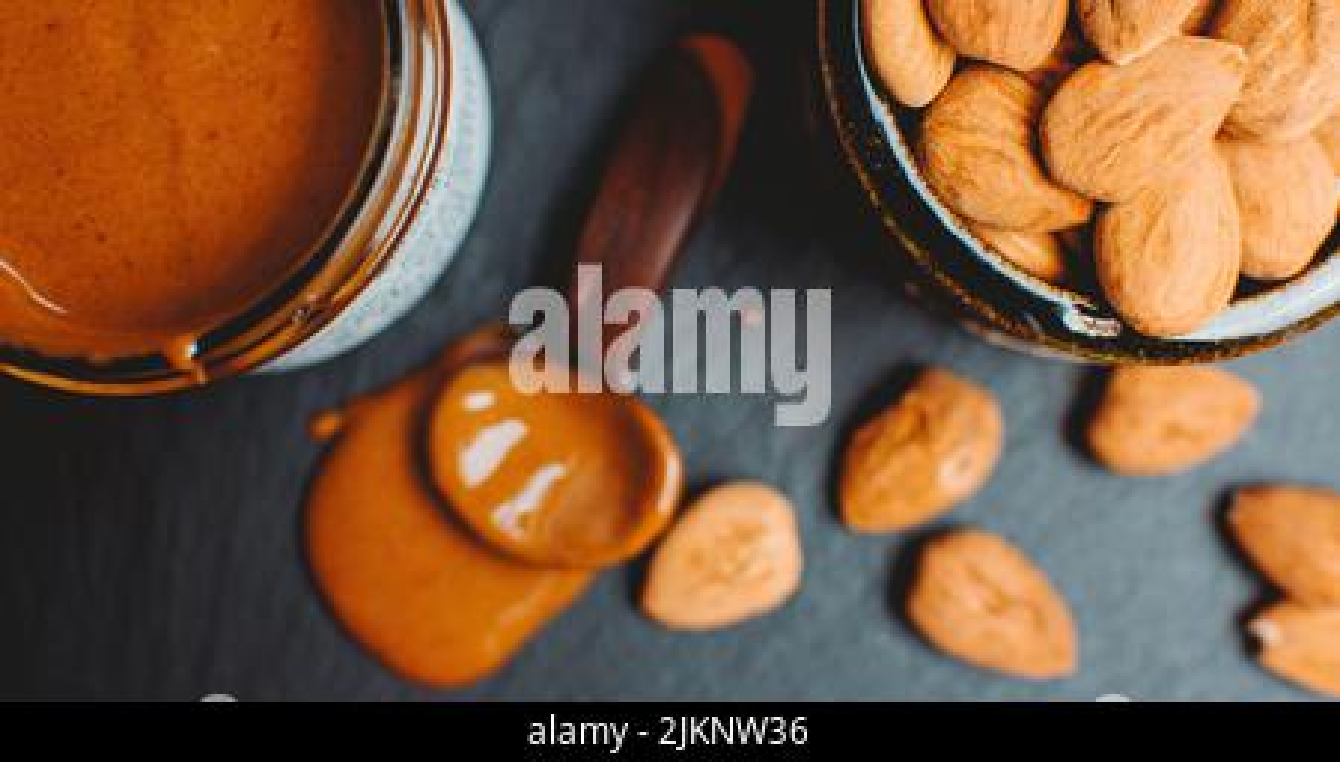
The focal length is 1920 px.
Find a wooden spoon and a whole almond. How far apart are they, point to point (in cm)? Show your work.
Wooden spoon: at (600, 436), depth ≈ 24.8 cm
Whole almond: at (1139, 117), depth ≈ 19.8 cm
Offset in the image plane ≈ 6.7 cm
Depth offset = 24.8 - 19.8 = 5.0 cm
Total distance = sqrt(offset in the image plane^2 + depth offset^2) = sqrt(6.7^2 + 5.0^2) = 8.4 cm
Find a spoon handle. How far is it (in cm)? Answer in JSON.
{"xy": [665, 165], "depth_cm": 24.0}
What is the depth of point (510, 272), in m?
0.25
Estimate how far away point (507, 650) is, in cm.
25.3
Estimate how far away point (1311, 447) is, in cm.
25.2
